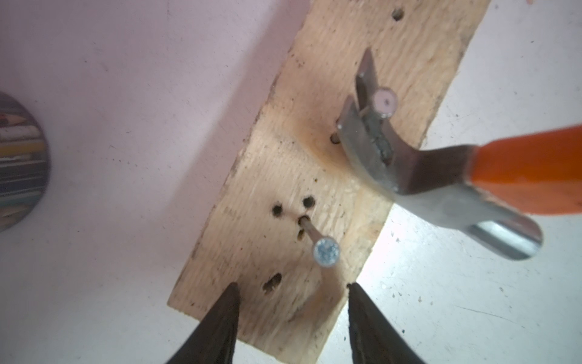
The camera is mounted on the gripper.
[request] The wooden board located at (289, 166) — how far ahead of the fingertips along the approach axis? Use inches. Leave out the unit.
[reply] 1.1
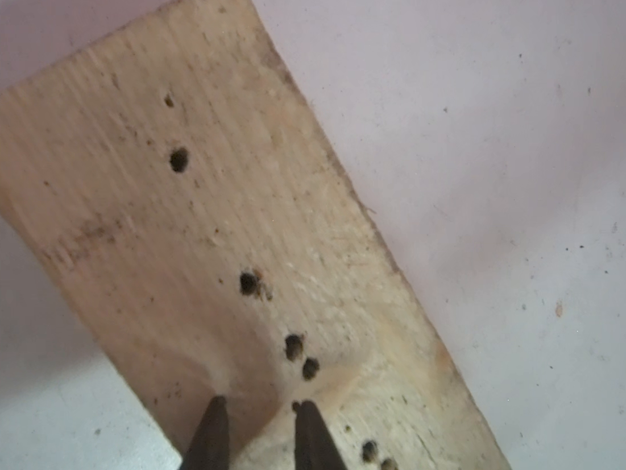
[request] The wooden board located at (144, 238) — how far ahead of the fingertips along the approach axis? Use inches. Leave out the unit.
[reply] 0.8
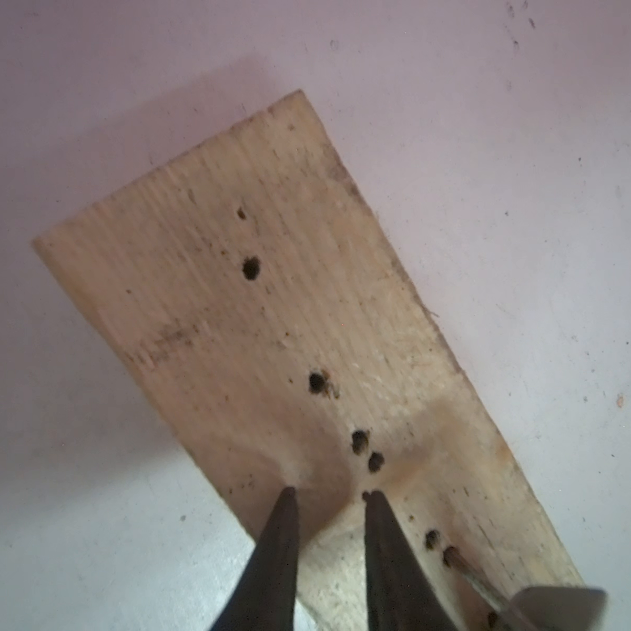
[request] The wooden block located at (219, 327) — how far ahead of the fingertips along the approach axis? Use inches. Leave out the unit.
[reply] 0.8
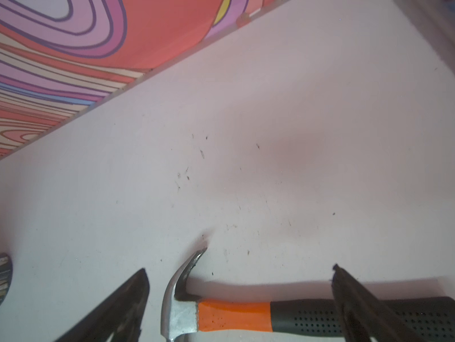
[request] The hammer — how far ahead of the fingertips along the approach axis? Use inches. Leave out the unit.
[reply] 0.8
